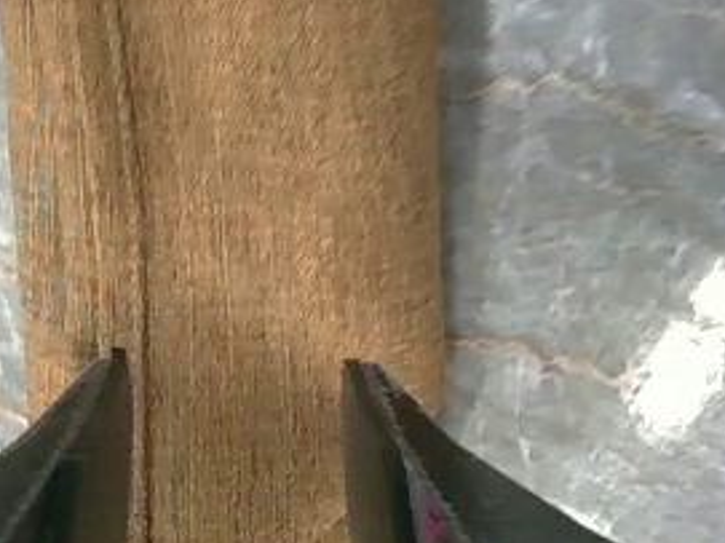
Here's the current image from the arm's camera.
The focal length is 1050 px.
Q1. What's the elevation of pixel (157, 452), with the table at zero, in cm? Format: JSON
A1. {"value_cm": 3.3}

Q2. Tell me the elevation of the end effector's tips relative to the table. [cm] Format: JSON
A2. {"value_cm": 5.7}

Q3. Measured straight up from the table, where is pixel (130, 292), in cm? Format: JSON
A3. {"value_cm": 2.5}

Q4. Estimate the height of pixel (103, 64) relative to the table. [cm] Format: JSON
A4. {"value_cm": 2.0}

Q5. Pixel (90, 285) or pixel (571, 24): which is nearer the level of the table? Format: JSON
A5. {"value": "pixel (571, 24)"}

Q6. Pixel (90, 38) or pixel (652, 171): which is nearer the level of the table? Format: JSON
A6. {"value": "pixel (652, 171)"}

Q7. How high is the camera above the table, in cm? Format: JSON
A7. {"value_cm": 16.8}

